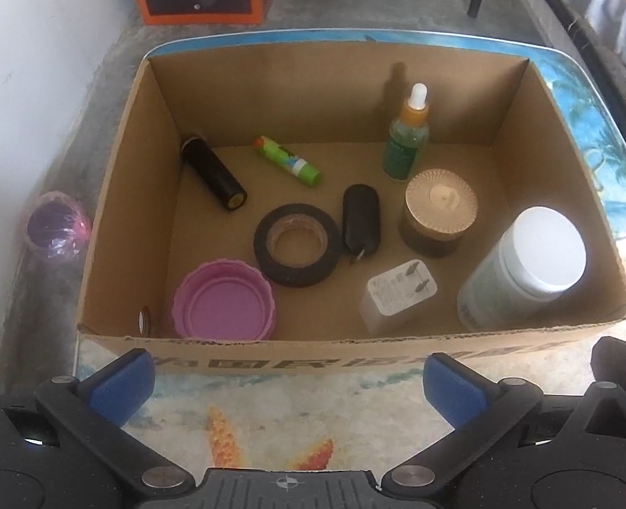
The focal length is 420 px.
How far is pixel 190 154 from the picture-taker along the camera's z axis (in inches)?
14.16

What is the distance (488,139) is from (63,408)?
0.409m

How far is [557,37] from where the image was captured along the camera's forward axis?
0.762 meters

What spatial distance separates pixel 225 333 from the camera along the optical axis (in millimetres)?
300

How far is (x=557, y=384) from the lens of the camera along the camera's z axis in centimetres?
29.2

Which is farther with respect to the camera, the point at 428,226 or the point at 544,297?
the point at 428,226

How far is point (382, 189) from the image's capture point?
0.365 meters

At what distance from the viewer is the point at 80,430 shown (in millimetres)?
68

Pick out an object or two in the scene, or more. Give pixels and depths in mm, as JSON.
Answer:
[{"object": "black tape roll", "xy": [297, 251], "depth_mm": 333}, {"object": "open cardboard box", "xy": [563, 156], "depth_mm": 264}]

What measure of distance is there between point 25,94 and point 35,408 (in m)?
1.041

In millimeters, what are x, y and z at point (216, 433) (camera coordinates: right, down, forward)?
(-67, 127, 277)

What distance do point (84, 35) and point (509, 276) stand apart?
127.3cm

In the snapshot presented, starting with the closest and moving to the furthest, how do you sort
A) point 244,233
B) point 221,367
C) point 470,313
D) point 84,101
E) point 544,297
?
point 544,297 → point 221,367 → point 470,313 → point 244,233 → point 84,101

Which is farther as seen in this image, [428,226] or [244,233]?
[244,233]

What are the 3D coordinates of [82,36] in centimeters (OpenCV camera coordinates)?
(-66.1, -63.9, 97.9)

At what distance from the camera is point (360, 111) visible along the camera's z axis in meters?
0.352

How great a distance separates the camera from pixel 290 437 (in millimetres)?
277

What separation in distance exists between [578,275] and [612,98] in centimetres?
62.9
